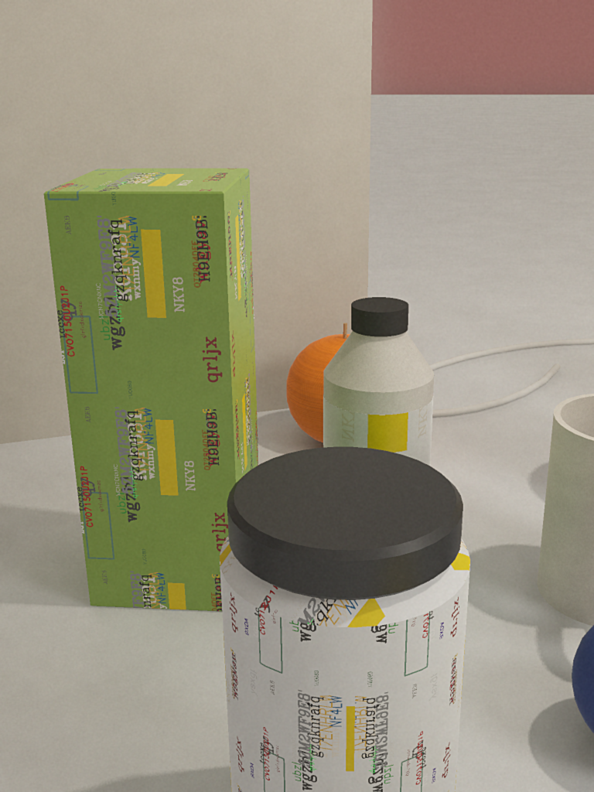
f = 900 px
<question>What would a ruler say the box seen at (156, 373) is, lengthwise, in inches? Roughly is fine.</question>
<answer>8</answer>
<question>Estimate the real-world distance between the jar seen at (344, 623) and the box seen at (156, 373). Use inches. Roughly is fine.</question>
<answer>7</answer>
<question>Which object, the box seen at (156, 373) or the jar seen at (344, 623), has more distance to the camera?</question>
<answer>box</answer>
